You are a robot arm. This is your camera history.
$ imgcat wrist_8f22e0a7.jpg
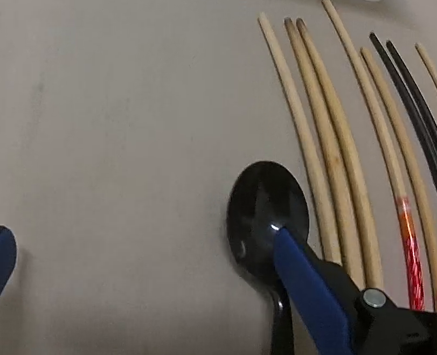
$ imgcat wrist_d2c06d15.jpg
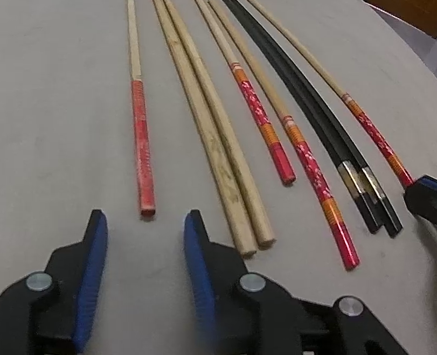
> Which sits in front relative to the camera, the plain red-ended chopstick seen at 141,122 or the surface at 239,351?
the surface at 239,351
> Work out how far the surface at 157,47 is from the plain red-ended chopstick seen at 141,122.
~74 mm
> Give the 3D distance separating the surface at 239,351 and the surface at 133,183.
~87 mm
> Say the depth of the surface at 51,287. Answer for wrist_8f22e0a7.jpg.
~110 mm
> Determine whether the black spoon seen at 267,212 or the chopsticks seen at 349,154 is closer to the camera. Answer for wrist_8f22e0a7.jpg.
the black spoon
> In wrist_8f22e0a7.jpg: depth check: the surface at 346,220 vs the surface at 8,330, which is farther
the surface at 346,220
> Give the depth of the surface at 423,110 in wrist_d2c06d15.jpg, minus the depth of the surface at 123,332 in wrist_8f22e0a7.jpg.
135 mm
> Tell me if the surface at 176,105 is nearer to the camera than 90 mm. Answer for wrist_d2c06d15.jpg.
no
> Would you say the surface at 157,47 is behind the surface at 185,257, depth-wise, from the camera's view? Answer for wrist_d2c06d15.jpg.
yes
